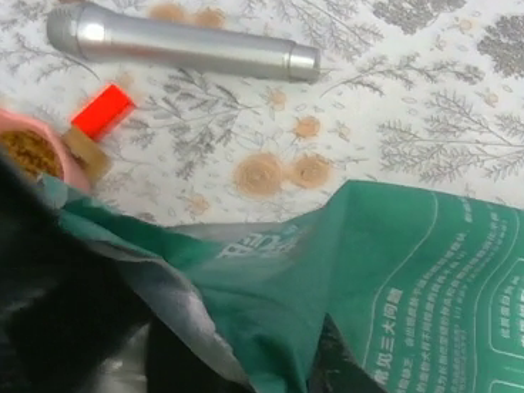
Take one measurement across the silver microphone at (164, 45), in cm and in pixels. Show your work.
Physical size ≈ 23.1 cm
Endpoints: (48, 23), (318, 75)
Size in the image = sqrt((318 - 48)^2 + (75 - 23)^2) = 275 px
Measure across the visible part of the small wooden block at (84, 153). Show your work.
Physical size ≈ 4.6 cm
Endpoints: (65, 131), (103, 174)
Size in the image = sqrt((103 - 65)^2 + (174 - 131)^2) = 57 px
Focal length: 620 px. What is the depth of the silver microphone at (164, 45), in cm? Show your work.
Distance from the camera = focal length * physical size / size in the image = 620 * 23.1 / 275 = 52.1 cm
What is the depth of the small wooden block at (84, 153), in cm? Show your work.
Distance from the camera = focal length * physical size / size in the image = 620 * 4.6 / 57 = 50.0 cm
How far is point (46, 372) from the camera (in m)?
0.12
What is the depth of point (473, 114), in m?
0.48
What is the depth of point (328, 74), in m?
0.51
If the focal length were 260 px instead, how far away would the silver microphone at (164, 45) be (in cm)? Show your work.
Distance from the camera = focal length * physical size / size in the image = 260 * 23.1 / 275 = 21.8 cm
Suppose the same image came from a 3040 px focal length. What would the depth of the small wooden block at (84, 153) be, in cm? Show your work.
Distance from the camera = focal length * physical size / size in the image = 3040 * 4.6 / 57 = 245.3 cm
